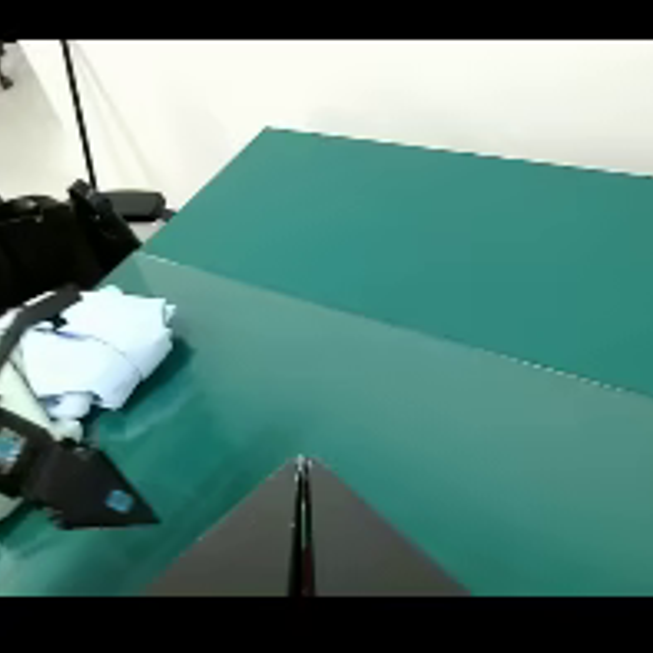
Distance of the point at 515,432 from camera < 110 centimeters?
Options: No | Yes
Yes
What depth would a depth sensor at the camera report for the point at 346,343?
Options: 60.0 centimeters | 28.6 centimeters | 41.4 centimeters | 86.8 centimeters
86.8 centimeters
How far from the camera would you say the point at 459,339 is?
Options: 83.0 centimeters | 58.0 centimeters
83.0 centimeters
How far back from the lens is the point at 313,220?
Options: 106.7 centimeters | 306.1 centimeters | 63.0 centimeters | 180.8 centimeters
106.7 centimeters
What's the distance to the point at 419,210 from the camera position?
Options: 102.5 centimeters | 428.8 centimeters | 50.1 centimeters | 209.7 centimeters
102.5 centimeters
